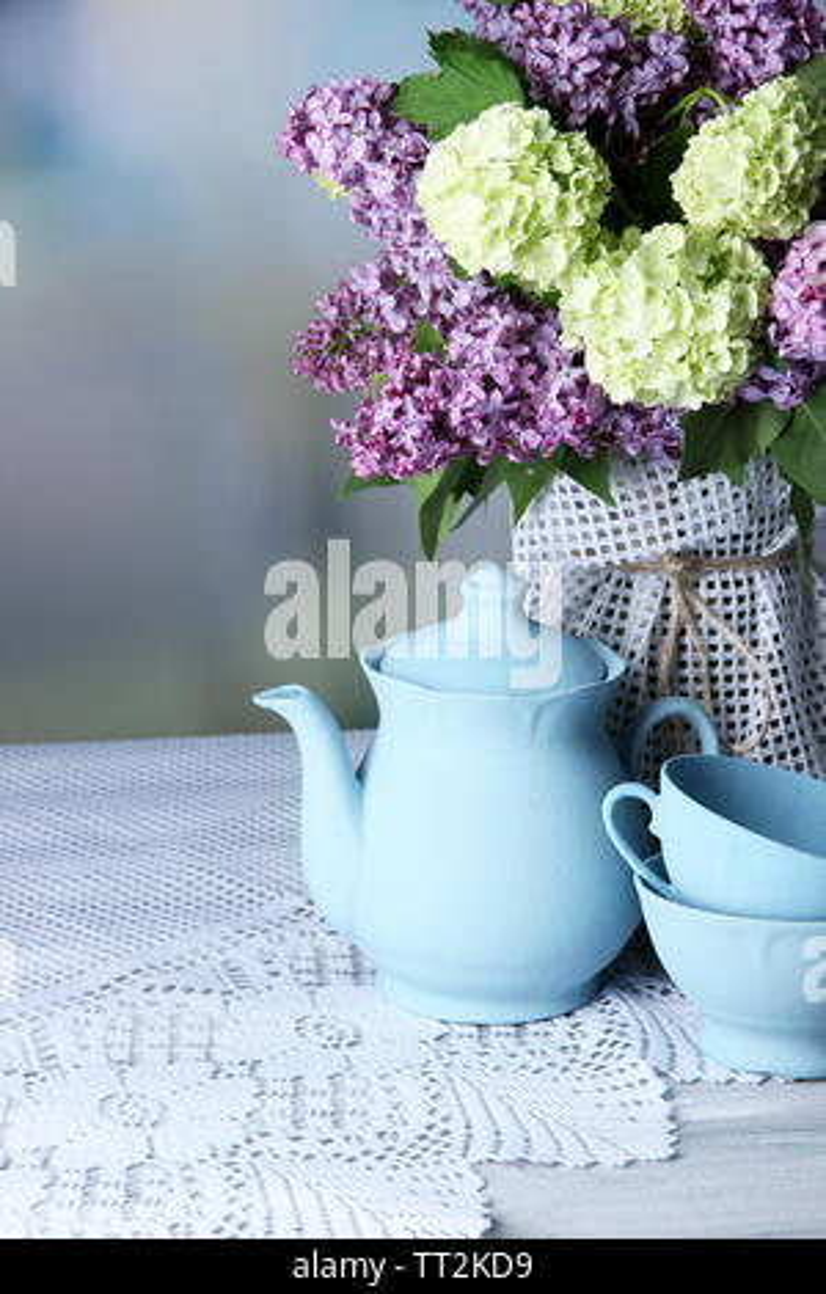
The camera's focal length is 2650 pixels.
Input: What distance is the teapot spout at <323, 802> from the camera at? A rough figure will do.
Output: Around 1047mm
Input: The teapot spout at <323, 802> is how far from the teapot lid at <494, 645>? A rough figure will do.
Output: Around 95mm
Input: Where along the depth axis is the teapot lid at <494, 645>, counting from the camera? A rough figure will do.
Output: Around 1019mm
